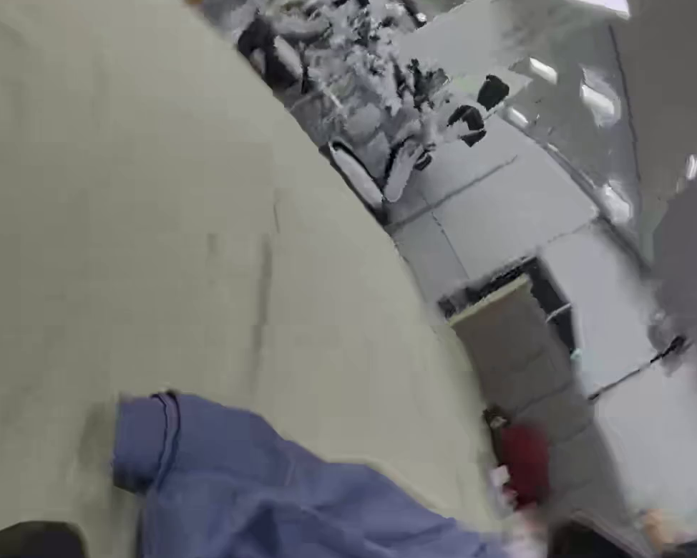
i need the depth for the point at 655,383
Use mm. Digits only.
5553

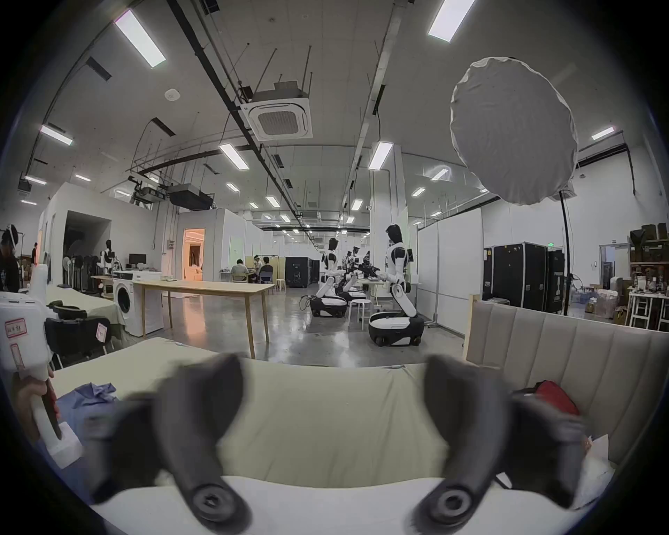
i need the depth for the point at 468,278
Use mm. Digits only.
2306

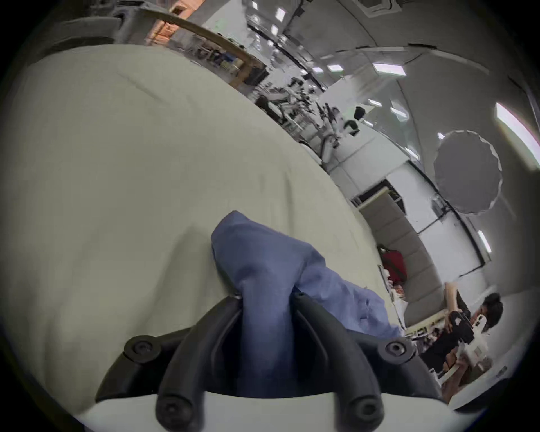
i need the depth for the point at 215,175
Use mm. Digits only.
184

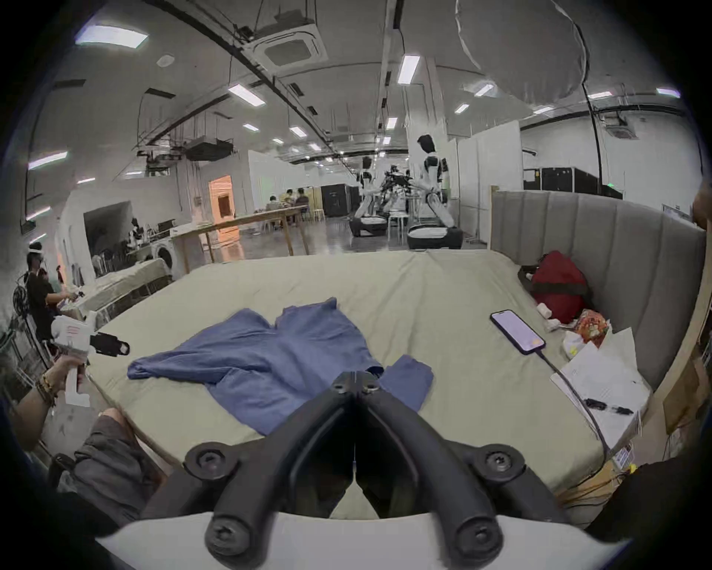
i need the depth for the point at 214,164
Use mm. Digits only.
5762

